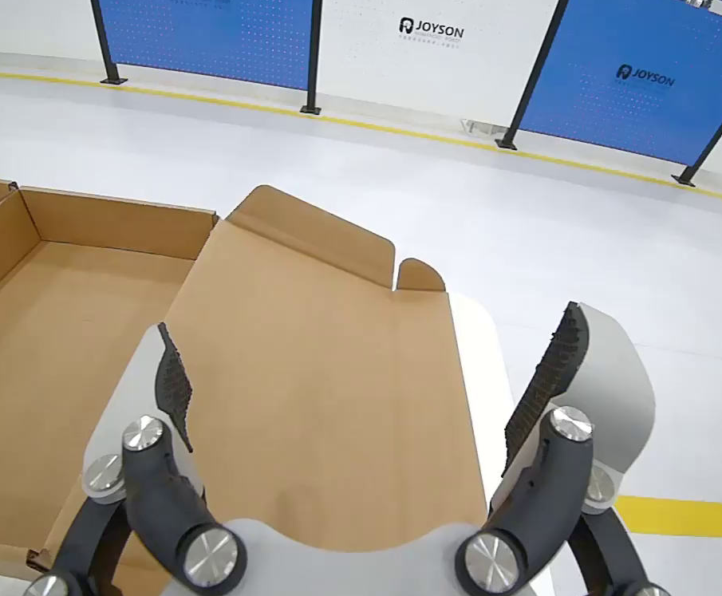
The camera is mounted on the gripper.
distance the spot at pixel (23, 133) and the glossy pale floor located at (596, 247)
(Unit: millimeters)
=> 2760 mm
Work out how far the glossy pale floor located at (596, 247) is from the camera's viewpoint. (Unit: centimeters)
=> 183.9 cm
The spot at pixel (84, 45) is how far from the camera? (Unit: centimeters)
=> 217.5 cm
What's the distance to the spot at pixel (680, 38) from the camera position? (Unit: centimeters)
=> 211.8 cm
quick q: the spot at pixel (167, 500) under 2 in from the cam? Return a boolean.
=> False
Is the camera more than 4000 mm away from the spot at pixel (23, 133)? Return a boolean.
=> False
